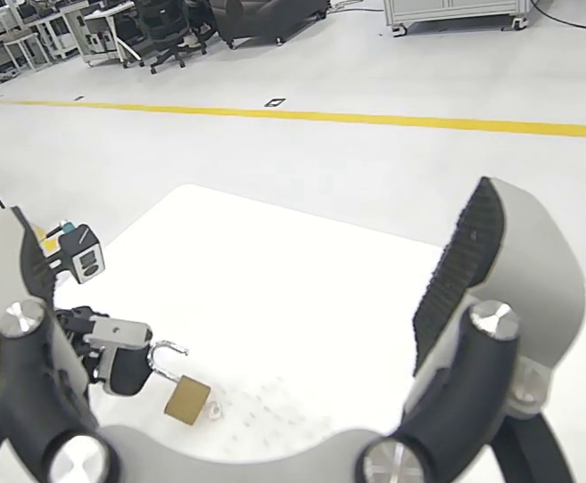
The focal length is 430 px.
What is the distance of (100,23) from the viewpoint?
465.7cm

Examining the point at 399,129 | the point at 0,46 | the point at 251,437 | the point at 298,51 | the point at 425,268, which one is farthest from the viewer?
the point at 0,46

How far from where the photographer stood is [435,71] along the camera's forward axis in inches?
104.57

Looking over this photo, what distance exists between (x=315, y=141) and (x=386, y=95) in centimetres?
57.5

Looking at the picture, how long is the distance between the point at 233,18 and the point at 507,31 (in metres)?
2.461

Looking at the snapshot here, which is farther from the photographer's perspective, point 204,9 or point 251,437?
point 204,9

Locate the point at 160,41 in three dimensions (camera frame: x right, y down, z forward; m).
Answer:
(-1.371, -2.170, 4.228)

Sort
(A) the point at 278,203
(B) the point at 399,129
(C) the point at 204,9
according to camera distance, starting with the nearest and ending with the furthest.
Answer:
(A) the point at 278,203 < (B) the point at 399,129 < (C) the point at 204,9

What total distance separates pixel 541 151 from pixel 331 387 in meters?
1.747

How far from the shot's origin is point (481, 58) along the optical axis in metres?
2.623

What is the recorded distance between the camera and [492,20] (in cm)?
307.0

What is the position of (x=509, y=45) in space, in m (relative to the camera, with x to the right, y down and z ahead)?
(1.356, -1.217, 2.668)

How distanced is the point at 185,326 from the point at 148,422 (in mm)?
127

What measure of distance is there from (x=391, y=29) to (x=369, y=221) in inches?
98.16

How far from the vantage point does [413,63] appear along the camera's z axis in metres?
2.825

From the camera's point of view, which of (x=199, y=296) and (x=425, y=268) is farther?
(x=199, y=296)

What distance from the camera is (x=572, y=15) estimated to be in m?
2.774

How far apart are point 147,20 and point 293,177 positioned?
125.22 inches

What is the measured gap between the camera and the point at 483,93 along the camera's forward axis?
2302mm

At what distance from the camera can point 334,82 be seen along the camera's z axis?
9.549ft

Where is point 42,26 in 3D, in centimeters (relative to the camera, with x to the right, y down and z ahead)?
(-359.4, -313.0, 534.5)

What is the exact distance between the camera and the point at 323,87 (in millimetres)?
2886
